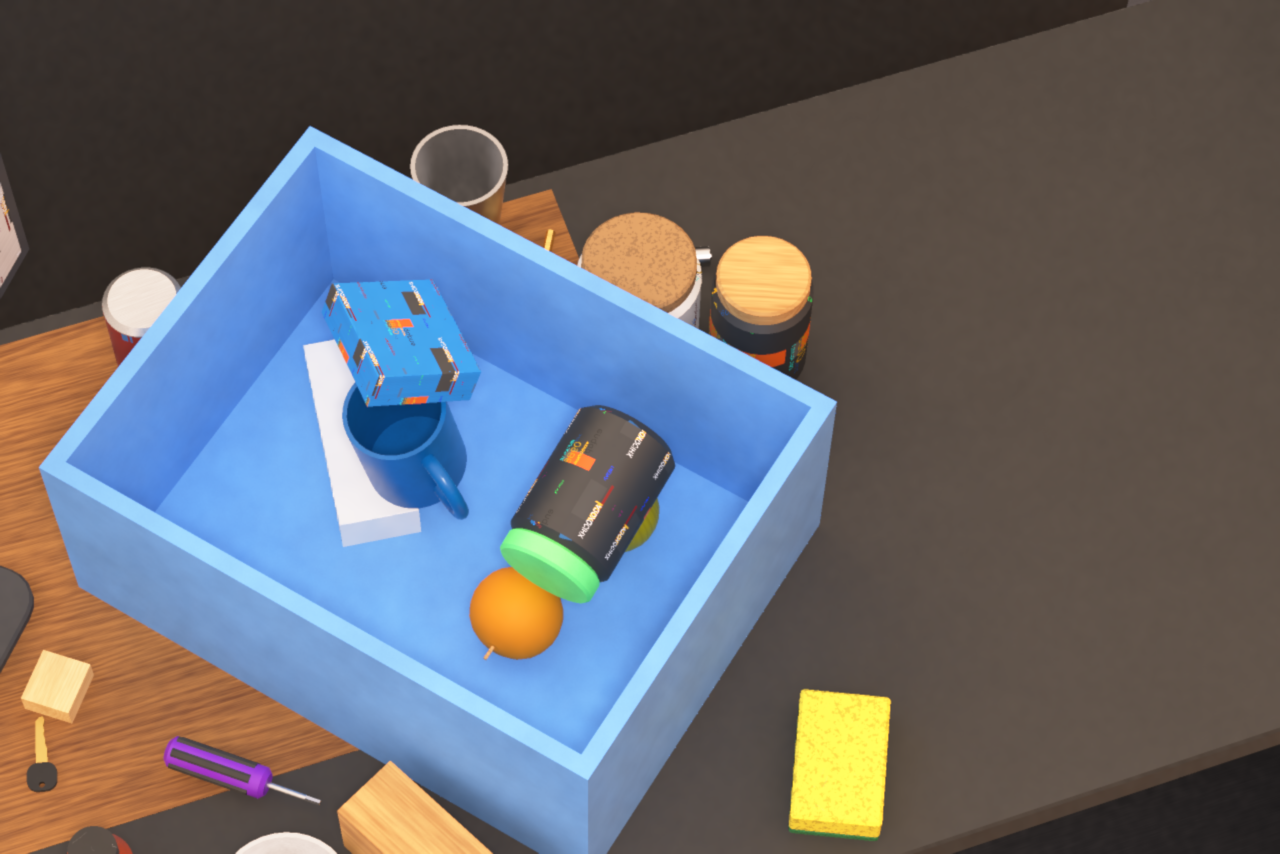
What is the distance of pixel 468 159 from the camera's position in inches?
84.73

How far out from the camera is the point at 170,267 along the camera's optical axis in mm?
2680

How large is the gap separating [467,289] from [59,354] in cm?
30.1

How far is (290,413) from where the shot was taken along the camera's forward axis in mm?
2125

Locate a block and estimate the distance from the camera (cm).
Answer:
(57,686), 200.8 cm

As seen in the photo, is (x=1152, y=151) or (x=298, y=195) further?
(x=1152, y=151)

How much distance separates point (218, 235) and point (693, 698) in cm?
85.5

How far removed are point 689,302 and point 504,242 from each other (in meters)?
0.15

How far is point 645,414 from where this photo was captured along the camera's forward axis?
2.08m

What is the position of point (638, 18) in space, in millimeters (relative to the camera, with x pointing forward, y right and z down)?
(2601, -1, -345)

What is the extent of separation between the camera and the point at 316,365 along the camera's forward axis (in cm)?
210.5

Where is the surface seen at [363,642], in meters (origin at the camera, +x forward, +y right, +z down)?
(1.859, -0.167, 0.130)

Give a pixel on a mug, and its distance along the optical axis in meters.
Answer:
[408,451], 2.063 meters

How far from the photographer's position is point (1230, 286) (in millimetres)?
2188

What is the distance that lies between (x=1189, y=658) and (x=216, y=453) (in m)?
0.67

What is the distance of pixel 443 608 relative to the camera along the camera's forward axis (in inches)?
80.89

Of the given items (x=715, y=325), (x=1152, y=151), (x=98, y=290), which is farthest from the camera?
(x=98, y=290)

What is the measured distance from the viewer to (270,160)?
2.59 m

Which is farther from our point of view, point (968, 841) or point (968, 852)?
point (968, 852)
